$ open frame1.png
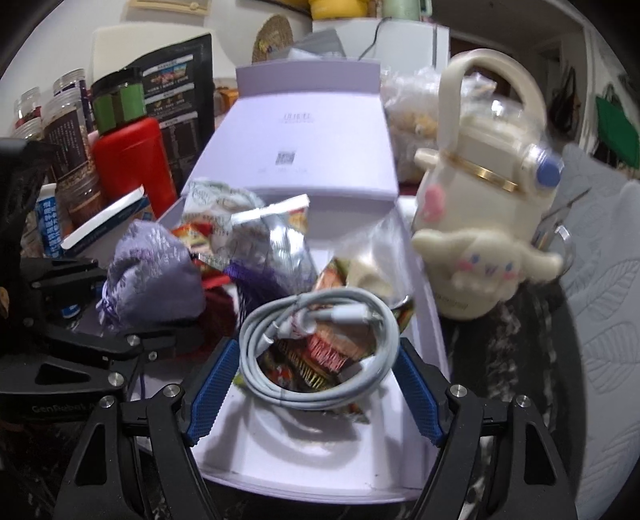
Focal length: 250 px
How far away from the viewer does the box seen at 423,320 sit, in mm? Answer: 126 millimeters.
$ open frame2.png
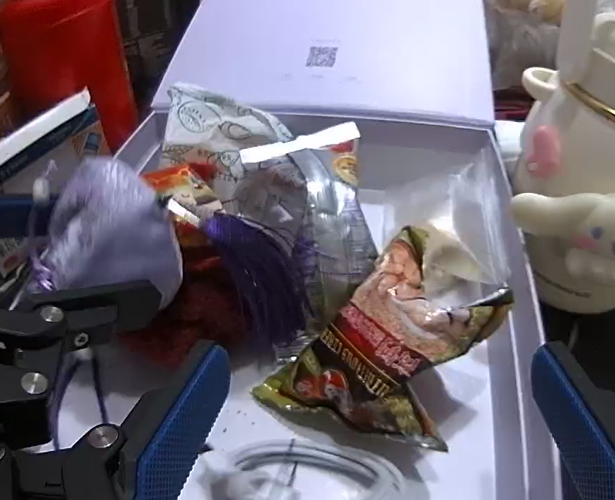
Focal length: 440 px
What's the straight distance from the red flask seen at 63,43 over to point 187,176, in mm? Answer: 177 millimeters.
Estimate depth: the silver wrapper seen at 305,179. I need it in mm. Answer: 207 millimeters.
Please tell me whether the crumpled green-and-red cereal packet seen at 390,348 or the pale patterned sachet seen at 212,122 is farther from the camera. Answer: The pale patterned sachet.
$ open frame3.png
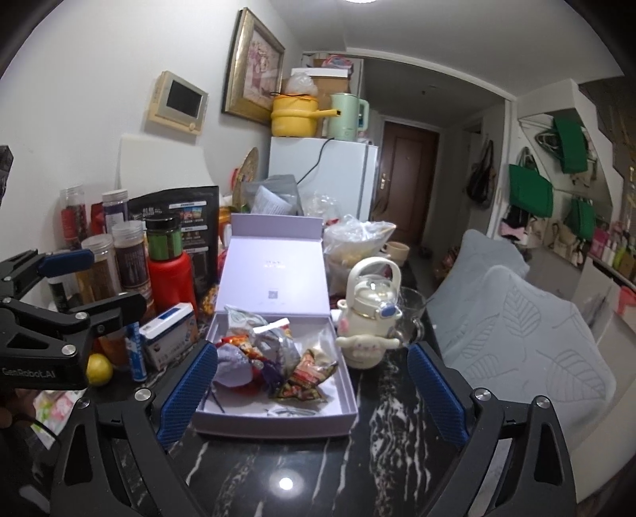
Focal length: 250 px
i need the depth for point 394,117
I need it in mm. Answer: 3129 millimeters.
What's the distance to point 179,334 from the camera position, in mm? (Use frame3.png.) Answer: 384 millimeters.
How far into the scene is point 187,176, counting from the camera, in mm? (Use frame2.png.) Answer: 194 millimeters.
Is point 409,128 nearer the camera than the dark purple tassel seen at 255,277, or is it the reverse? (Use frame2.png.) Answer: The dark purple tassel seen at 255,277.
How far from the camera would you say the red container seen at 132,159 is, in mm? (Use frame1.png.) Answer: 209 millimeters.
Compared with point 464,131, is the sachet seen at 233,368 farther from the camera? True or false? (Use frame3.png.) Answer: False.
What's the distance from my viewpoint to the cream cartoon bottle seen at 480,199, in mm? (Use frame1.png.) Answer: 110 millimeters.
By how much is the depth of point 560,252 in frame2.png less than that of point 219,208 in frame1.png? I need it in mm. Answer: 25 millimeters.
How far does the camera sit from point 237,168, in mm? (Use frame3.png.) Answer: 971 millimeters.
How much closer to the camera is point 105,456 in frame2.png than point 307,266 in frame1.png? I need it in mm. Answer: 82 millimeters.
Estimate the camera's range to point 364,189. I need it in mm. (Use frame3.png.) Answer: 1069 millimeters.
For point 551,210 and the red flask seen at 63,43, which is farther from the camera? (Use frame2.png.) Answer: The red flask seen at 63,43.
